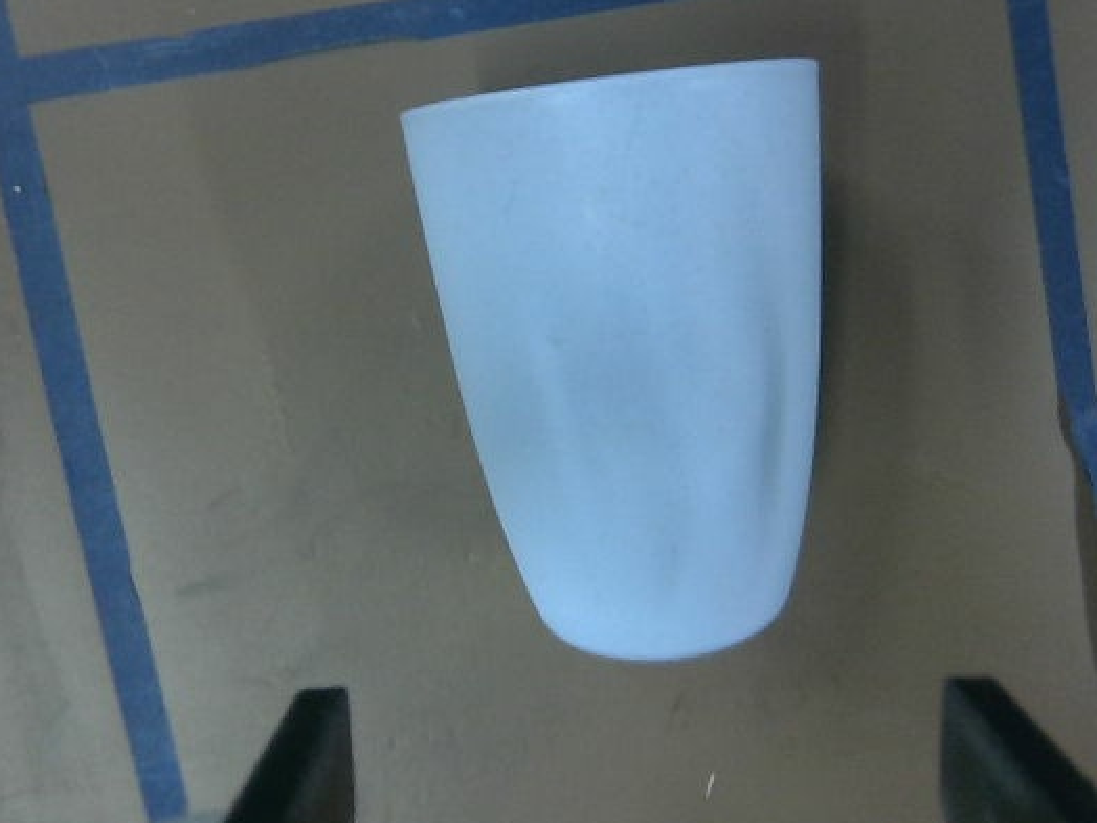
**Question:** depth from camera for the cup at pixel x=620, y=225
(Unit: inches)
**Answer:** 6.3 inches, roughly.

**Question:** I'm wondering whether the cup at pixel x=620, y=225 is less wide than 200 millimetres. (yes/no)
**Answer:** yes

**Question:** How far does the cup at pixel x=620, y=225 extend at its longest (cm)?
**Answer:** Approximately 10.3 centimetres.

